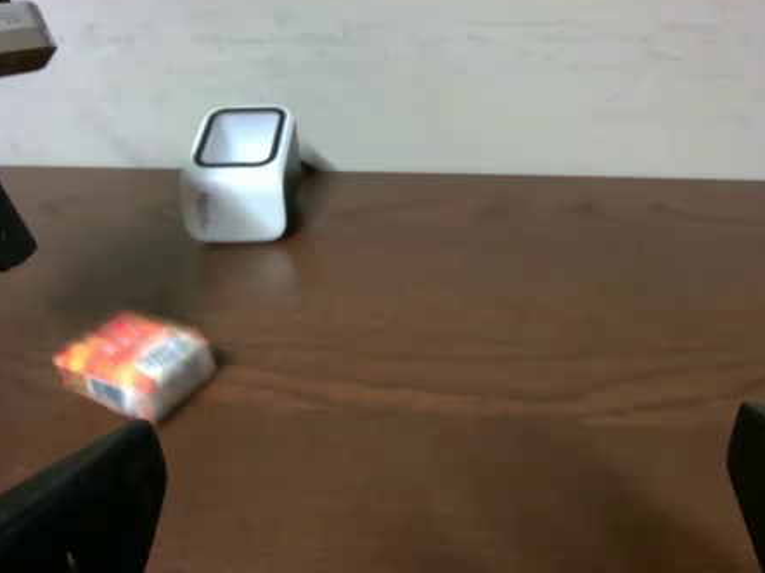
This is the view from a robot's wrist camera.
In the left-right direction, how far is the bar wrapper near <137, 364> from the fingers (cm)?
16.7 cm to the left

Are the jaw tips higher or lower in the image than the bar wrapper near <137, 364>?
lower

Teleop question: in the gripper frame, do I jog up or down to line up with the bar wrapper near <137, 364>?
down

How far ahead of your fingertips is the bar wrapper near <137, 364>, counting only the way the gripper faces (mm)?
187 mm

